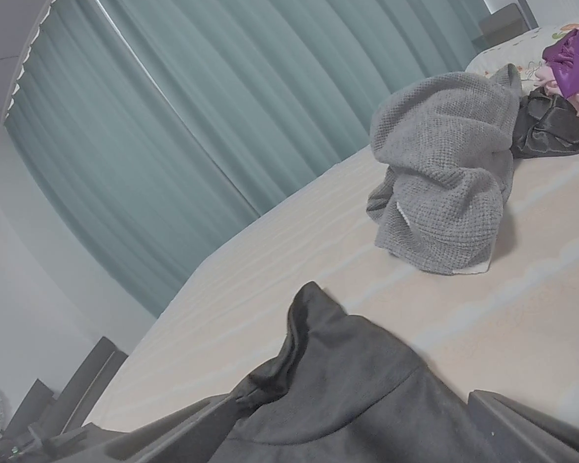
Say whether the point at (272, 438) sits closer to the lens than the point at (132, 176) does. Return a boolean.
True
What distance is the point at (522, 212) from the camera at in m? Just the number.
0.151
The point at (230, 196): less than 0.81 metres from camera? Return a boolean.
False
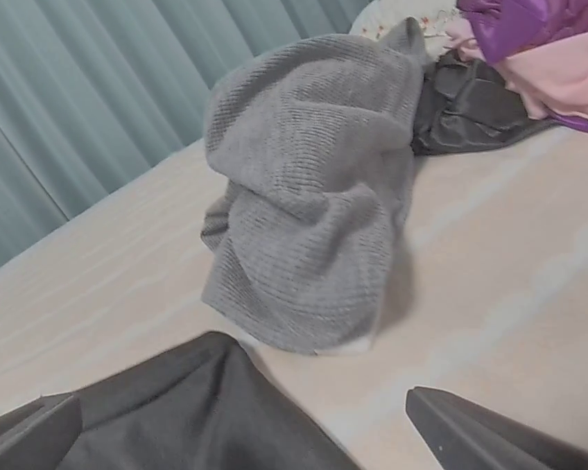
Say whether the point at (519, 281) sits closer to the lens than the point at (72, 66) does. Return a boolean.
True
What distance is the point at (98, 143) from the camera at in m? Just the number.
1.240
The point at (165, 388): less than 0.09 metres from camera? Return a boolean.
False
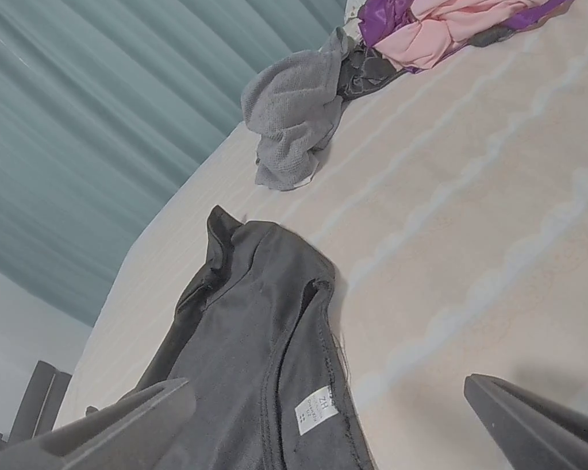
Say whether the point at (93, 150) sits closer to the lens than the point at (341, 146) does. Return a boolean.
False
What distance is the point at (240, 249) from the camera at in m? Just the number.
0.367
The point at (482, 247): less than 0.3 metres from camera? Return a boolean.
True
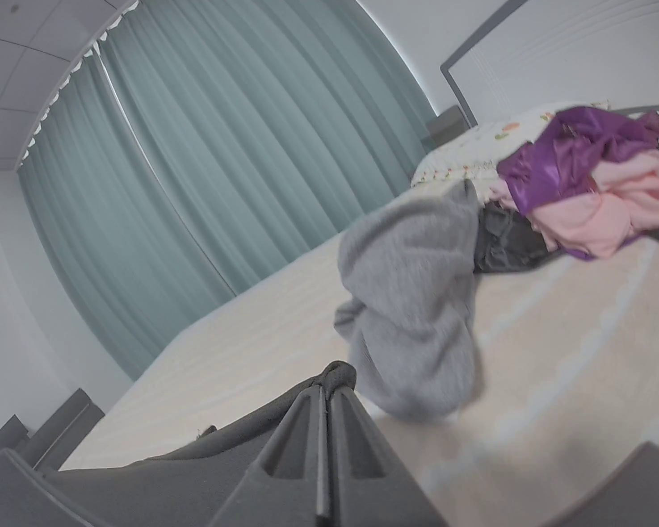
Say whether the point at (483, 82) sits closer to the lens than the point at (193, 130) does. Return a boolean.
True
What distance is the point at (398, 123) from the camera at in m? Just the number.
1.266
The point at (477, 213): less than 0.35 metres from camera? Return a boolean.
True
